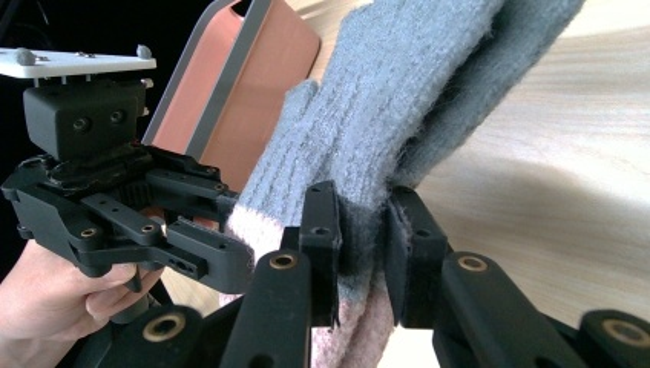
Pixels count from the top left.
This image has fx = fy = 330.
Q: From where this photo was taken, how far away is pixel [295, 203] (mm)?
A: 124
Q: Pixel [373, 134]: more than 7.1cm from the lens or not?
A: Yes
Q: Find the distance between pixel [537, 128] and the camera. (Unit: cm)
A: 17.5
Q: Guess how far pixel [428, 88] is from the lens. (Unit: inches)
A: 3.3
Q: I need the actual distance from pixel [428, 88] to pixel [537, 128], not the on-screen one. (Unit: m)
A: 0.125
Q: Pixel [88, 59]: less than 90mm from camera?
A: No
